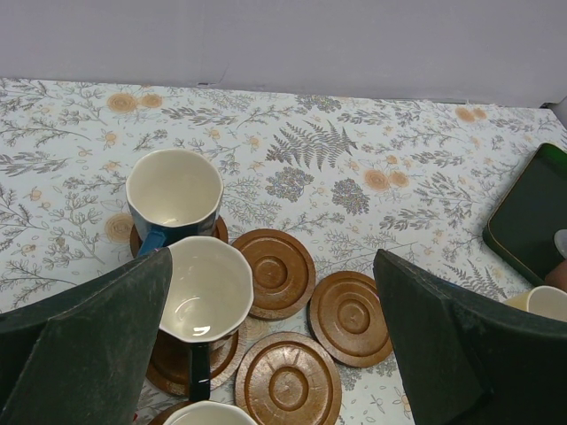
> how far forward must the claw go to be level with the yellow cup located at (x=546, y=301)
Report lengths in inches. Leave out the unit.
3.4
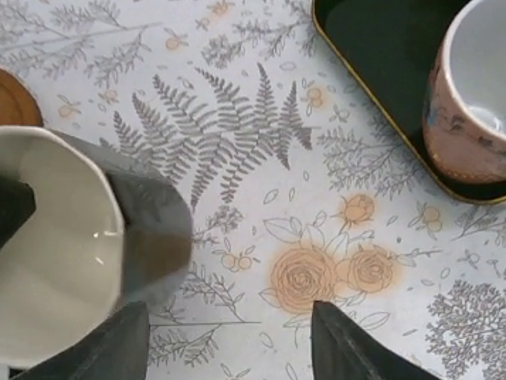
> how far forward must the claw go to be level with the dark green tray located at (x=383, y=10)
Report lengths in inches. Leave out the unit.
11.0
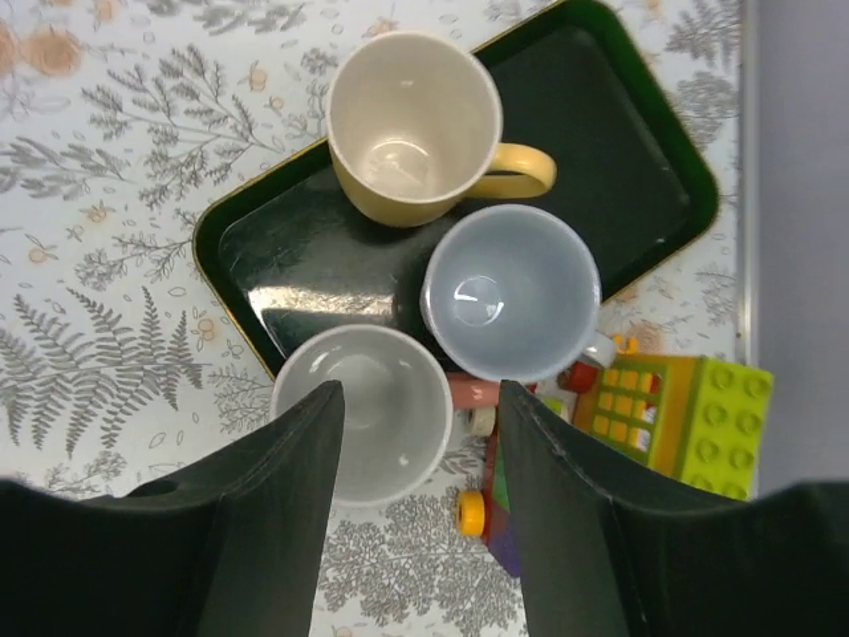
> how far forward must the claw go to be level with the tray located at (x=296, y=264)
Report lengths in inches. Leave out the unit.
6.2
